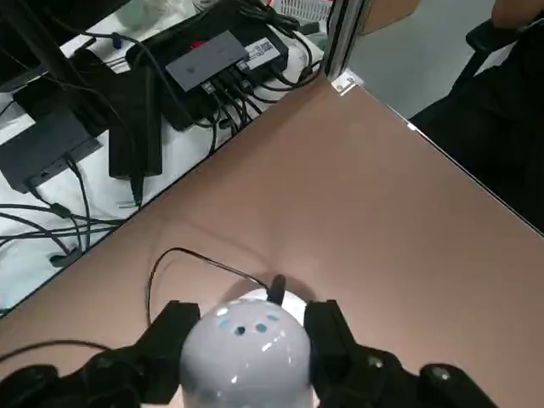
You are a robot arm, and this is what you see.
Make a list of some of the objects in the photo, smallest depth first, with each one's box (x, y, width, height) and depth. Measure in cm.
black cable: [0, 339, 112, 25], 47.5 cm
black cable: [0, 227, 115, 22], 51.4 cm
black power adapter: [0, 105, 100, 88], 54.5 cm
black cable: [65, 156, 26, 95], 55.8 cm
dark gray box: [166, 31, 82, 61], 56.4 cm
black office chair: [411, 14, 133, 217], 80.2 cm

